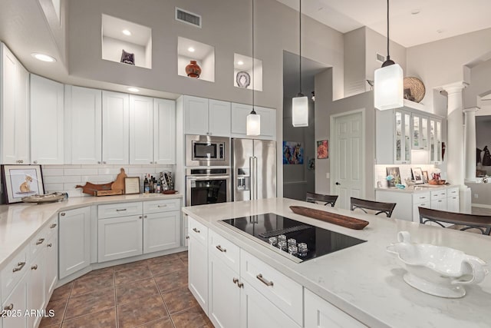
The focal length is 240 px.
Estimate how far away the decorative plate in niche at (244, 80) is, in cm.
458.6
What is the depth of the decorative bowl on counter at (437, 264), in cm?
85.1
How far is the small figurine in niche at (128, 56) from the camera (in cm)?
348.0
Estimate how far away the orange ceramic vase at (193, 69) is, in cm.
390.0
